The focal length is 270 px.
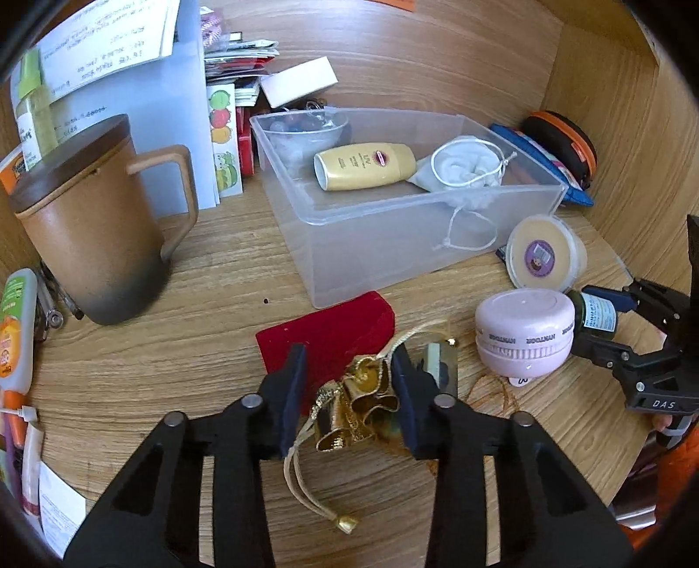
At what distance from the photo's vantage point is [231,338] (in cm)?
14.3

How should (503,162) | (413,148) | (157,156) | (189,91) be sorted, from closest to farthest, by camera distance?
1. (157,156)
2. (189,91)
3. (503,162)
4. (413,148)

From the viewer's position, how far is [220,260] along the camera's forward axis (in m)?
0.179

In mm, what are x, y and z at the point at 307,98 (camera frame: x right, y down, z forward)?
(-44, -192, 229)

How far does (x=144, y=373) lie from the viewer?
4.61 inches

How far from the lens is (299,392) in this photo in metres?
0.093

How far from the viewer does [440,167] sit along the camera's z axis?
0.232 metres

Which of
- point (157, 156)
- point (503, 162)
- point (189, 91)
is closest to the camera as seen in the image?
point (157, 156)

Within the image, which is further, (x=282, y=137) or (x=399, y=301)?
(x=282, y=137)

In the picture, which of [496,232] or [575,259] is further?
[496,232]

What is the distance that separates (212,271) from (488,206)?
0.191m

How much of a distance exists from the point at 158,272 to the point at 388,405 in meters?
0.159

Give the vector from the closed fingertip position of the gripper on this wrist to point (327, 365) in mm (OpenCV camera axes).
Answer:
(-11, 6, -2)

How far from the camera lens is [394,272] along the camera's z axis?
16.9cm

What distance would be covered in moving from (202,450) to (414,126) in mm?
320

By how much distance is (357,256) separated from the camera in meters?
0.136

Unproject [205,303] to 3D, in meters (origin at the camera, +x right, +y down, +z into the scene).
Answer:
(-0.093, 0.013, 0.154)

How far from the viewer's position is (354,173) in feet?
0.755

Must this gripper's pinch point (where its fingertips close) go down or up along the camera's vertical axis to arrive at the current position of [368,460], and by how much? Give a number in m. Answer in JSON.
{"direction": "down", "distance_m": 0.051}

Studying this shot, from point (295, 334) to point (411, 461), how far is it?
93 millimetres

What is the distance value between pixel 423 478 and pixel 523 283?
0.540 ft

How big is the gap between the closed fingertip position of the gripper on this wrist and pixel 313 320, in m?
0.033

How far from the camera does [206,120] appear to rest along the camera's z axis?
0.535ft

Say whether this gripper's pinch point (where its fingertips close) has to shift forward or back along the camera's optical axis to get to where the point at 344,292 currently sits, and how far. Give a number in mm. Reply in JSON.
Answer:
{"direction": "forward", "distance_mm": 31}

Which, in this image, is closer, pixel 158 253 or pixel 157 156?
pixel 157 156

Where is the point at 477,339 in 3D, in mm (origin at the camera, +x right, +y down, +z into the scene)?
(75, 33, 143)

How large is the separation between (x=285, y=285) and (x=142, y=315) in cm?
10.4
